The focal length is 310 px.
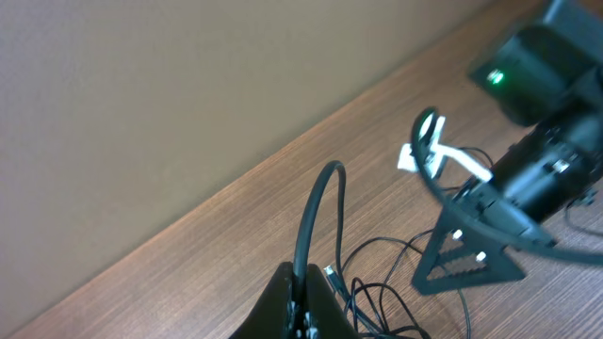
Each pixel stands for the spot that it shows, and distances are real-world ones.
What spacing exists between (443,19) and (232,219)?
66.2 centimetres

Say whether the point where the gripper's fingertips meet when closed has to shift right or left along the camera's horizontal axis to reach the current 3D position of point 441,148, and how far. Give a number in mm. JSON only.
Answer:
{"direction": "right", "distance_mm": 121}

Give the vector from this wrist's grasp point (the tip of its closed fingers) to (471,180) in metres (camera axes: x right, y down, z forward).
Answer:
(0.131, -0.026, 0.137)

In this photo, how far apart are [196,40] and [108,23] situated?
114 mm

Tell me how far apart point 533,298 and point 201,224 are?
0.526 m

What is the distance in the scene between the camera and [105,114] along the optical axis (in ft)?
1.478

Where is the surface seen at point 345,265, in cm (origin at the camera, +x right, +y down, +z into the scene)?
(6.5, 14.2, 45.5)

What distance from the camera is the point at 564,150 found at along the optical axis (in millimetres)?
213

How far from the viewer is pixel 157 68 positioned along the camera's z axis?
1.487ft

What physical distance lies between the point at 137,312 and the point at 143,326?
0.106 ft

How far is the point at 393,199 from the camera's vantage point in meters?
0.501

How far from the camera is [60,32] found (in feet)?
1.224

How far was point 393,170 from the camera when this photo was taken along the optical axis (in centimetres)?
53.6

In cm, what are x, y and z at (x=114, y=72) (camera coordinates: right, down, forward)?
(-26.5, -13.7, 42.7)

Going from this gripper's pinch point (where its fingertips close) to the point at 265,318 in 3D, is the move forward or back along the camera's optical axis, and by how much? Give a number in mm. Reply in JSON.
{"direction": "back", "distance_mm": 35}

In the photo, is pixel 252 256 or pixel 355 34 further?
pixel 355 34

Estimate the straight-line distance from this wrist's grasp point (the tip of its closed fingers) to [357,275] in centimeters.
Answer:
37.4

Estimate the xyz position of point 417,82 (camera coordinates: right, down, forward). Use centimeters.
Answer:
(25.1, -19.0, 65.9)

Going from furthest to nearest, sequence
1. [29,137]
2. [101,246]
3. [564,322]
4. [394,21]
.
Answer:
[394,21] > [101,246] > [29,137] > [564,322]

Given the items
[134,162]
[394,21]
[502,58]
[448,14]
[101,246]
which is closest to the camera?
[502,58]

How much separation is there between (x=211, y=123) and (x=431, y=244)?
0.434 meters

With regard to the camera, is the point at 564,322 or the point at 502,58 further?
the point at 564,322

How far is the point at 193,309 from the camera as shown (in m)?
0.484

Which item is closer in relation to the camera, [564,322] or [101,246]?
[564,322]

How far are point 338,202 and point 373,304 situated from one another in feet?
0.535

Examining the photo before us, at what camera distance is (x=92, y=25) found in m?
0.385

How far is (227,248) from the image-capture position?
0.538 metres
